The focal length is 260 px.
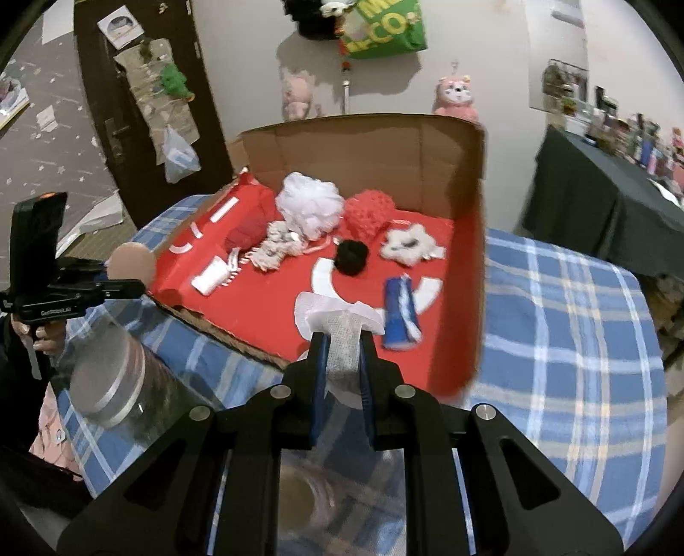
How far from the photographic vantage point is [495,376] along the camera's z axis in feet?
0.573

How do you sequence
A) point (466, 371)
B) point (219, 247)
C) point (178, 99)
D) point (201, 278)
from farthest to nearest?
point (178, 99) → point (219, 247) → point (201, 278) → point (466, 371)

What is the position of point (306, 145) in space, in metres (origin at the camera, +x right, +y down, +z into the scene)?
(-0.047, -0.181, 0.345)

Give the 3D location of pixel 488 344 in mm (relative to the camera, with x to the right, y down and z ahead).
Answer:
(129, 62, 197)

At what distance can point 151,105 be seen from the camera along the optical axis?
910 mm

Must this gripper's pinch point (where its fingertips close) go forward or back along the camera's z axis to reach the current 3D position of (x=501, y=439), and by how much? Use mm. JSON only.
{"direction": "back", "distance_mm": 78}

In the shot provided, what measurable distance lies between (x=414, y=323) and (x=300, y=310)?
0.353 feet

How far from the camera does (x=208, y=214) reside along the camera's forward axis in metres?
0.350

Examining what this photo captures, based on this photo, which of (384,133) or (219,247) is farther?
(219,247)

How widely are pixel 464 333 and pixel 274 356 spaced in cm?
13.9

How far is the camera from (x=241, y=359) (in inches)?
8.32

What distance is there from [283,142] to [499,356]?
38.2 cm

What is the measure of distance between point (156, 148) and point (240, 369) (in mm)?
1444

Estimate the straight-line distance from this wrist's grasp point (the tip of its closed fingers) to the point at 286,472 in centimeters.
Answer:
11.5

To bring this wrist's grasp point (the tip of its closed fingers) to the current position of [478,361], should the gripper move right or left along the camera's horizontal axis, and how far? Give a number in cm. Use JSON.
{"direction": "right", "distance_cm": 7.2}

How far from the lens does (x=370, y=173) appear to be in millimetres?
338

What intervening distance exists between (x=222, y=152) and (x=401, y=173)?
1.635 meters

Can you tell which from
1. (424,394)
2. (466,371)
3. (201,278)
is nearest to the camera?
(424,394)

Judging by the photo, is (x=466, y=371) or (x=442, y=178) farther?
(x=442, y=178)

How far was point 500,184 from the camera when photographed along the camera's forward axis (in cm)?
103.7

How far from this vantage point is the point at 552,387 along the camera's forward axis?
0.494 ft

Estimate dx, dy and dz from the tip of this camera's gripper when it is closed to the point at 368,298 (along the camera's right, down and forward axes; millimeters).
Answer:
(27, -12, 128)

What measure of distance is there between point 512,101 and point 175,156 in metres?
1.621

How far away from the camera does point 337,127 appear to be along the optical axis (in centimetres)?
30.9

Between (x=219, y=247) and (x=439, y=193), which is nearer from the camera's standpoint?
(x=439, y=193)

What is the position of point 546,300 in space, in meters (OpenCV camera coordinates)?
(0.217, 0.029, 0.213)

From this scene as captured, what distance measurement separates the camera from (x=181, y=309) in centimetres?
26.9
